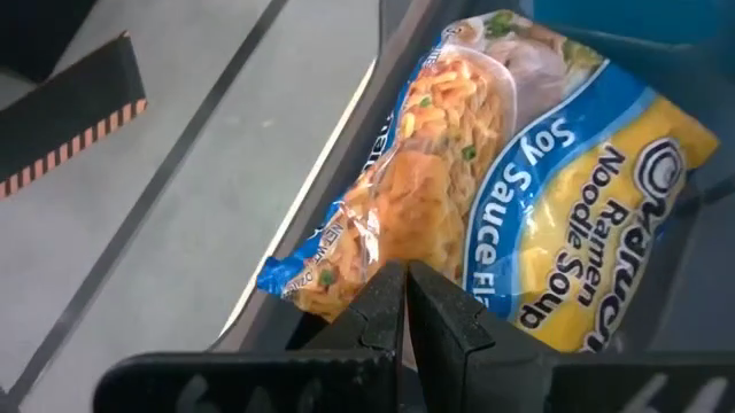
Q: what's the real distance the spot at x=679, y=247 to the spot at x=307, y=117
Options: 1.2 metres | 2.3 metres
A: 1.2 metres
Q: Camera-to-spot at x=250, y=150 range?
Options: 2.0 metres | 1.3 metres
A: 1.3 metres
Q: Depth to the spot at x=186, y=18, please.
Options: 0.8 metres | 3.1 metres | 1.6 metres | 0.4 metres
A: 1.6 metres
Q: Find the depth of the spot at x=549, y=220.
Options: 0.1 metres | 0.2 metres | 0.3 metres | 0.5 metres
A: 0.1 metres
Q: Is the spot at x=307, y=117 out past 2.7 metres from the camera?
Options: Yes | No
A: No
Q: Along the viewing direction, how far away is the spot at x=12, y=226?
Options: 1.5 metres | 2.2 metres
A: 1.5 metres
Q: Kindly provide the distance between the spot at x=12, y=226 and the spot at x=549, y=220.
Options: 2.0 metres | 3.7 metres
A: 2.0 metres
